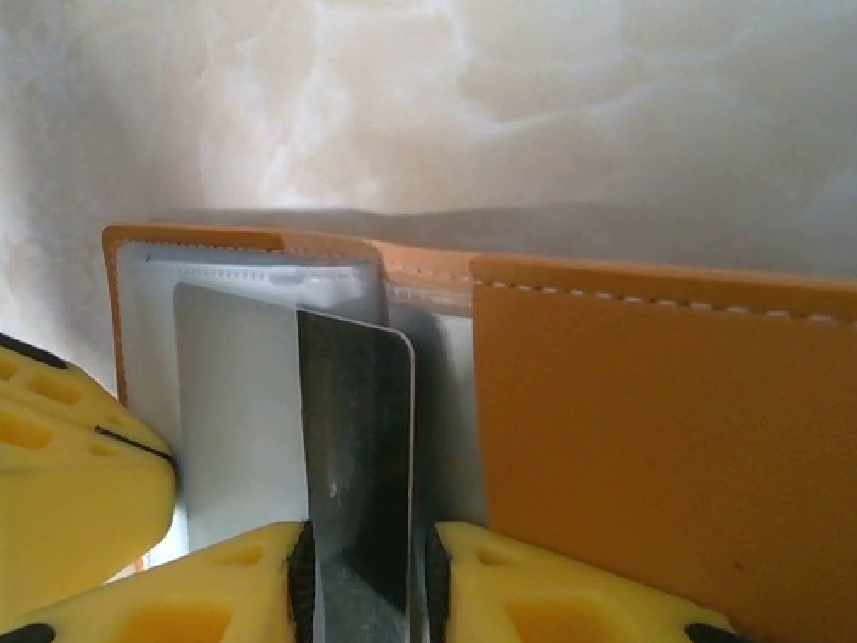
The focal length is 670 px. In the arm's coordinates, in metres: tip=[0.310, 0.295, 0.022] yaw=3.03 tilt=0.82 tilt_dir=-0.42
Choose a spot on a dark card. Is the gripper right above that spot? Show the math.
Dark card: pixel (359, 414)
Spot straight below the gripper: (372, 554)
Offset right in the picture ≈ -0.003 m
Offset up in the picture ≈ 0.020 m
Picture right, in the arm's axes = (cos(yaw), sin(yaw)) = (cos(3.03), sin(3.03)) = (-0.994, 0.111)
Picture up, in the arm's axes = (-sin(yaw), cos(yaw)) = (-0.111, -0.994)
Move = offset right × picture right + offset up × picture up = -0.003 × (-0.994, 0.111) + 0.020 × (-0.111, -0.994) = (0.001, -0.020) m
Target = tip + move = (0.310, 0.295) + (0.001, -0.020) = (0.311, 0.275) m
Length of the move = √(0.001² + (-0.020)²) = 0.02002 m
Lined up (within 0.02 m)? 0.02002 ≥ 0.02, so no
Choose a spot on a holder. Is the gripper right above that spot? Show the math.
Holder: pixel (674, 448)
Spot straight below the gripper: (372, 554)
Offset right in the picture ≈ 0.037 m
Offset up in the picture ≈ 0.027 m
Picture right, in the arm's axes = (cos(yaw), sin(yaw)) = (cos(3.03), sin(3.03)) = (-0.994, 0.111)
Picture up, in the arm's axes = (-sin(yaw), cos(yaw)) = (-0.111, -0.994)
Move = offset right × picture right + offset up × picture up = 0.037 × (-0.994, 0.111) + 0.027 × (-0.111, -0.994) = (-0.040, -0.023) m
Target = tip + move = (0.310, 0.295) + (-0.040, -0.023) = (0.270, 0.272) m
Length of the move = √((-0.040)² + (-0.023)²) = 0.046 m
Lined up (within 0.02 m)? 0.046 ≥ 0.02, so no
